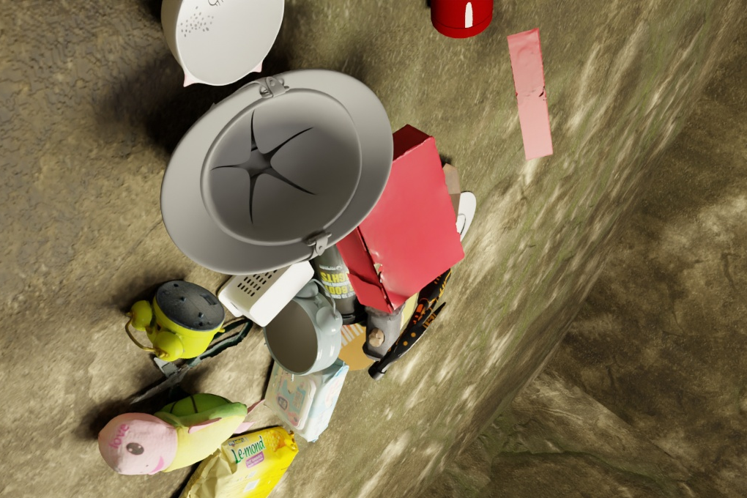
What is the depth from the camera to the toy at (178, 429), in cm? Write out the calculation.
Edges: (98, 447), (258, 403)
True size across the view ≈ 22.1 cm
Size in the image = √((258 - 98)² + (447 - 403)²) = 166 px
Focal length ≈ 670 px
Distance = focal length · true size / size in the image = 670 · 22.1 / 166 = 89.2 cm
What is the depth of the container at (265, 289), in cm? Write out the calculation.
Edges: (249, 319), (308, 261)
True size across the view ≈ 11.0 cm
Size in the image = √((308 - 249)² + (319 - 261)²) = 83 px
Distance = focal length · true size / size in the image = 670 · 11.0 / 83 = 88.8 cm
